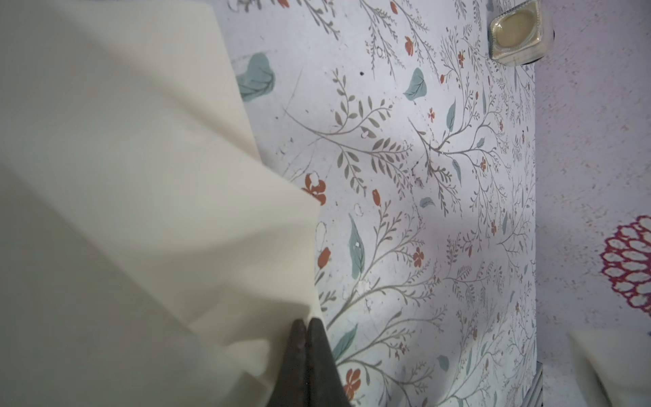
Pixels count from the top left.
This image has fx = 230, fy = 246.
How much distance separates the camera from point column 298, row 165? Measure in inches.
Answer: ~3.9 in
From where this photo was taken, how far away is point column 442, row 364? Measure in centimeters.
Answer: ~18.7 cm
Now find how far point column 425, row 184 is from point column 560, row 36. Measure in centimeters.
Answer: ~58.2 cm
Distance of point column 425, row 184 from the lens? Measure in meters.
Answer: ~0.170 m
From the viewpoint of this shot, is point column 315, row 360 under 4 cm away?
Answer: no
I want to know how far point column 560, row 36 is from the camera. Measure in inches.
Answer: ~17.8 in
